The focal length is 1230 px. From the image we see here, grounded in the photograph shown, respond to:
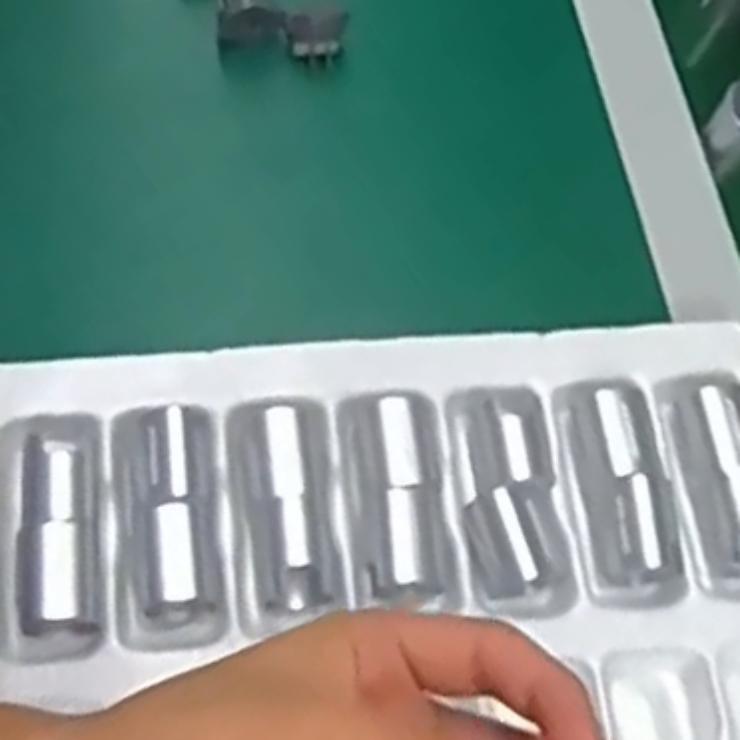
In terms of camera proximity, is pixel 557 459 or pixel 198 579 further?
pixel 557 459

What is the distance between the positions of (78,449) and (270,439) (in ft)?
0.235

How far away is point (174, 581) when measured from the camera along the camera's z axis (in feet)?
1.450

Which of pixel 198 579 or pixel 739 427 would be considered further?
pixel 739 427

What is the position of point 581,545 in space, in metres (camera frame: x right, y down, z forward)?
(0.082, 0.068, 0.486)

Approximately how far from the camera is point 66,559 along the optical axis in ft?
1.439

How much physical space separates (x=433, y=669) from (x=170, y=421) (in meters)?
0.172

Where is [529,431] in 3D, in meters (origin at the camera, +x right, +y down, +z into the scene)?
(0.061, 0.023, 0.481)

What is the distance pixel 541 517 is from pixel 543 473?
0.018m

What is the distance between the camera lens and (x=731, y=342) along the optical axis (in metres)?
0.518

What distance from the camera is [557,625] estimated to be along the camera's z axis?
46.8cm

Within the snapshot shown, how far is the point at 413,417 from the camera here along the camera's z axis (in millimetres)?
483

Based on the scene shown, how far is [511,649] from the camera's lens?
32.2cm

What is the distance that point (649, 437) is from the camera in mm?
490

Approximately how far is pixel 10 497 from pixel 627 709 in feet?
0.792

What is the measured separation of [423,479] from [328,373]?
0.057 metres

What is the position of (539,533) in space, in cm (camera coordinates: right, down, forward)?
(6.2, 6.0, 46.2)

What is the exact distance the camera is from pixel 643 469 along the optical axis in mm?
480

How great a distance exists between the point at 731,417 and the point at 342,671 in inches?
9.09

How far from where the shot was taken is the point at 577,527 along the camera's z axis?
489 mm
